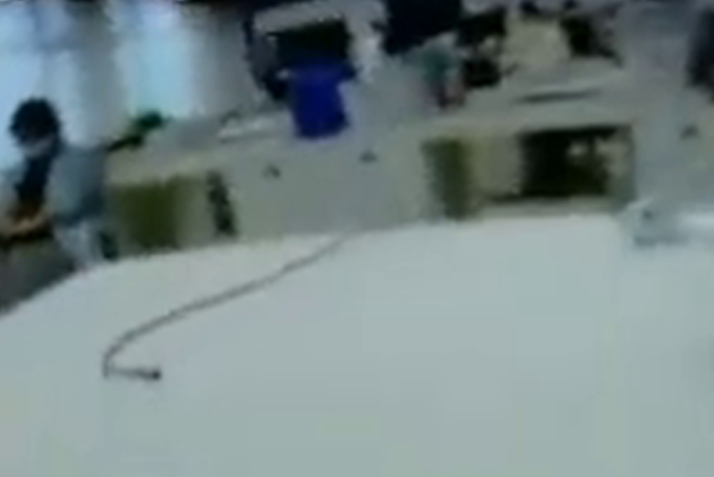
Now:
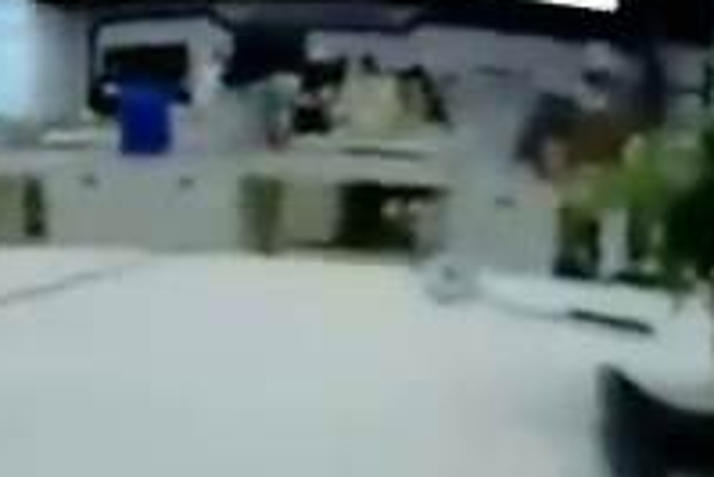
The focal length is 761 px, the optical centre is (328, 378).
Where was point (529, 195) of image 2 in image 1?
[711, 121]
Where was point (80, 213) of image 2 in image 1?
[267, 203]
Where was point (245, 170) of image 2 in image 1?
[424, 135]
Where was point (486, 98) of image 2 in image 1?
[650, 26]
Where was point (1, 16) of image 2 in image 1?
[152, 22]
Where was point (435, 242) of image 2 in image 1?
[627, 182]
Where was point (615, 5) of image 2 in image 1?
out of view
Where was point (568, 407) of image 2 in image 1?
out of view
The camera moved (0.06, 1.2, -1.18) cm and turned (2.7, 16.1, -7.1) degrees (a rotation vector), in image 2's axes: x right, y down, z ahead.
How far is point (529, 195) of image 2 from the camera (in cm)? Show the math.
Match in image 1: (711, 121)
Lens distortion: too large to triangulate
Depth ≈ 266.6 cm
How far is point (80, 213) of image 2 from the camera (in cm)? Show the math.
Match in image 1: (267, 203)
Lens distortion: too large to triangulate
Depth ≈ 280.9 cm
